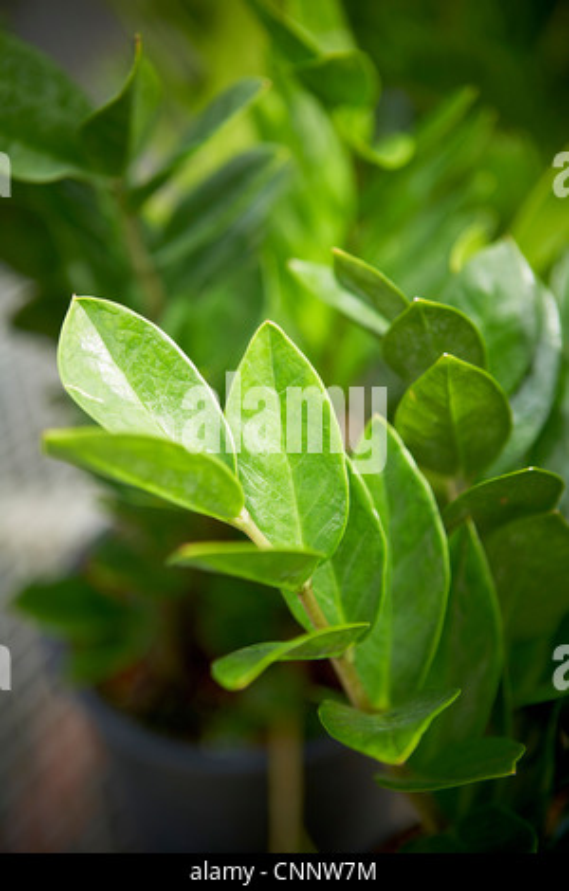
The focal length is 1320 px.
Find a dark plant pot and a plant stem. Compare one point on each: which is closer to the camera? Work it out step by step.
Dark plant pot: at (239, 795), depth ≈ 60.9 cm
Plant stem: at (317, 622), depth ≈ 32.9 cm
Compare the depths: 32.9 < 60.9
Closer to the camera: plant stem
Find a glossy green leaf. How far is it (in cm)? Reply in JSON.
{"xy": [406, 577], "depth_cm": 36.7}
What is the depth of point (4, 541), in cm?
85.0
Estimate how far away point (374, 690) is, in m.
0.377
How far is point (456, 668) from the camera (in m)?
0.387
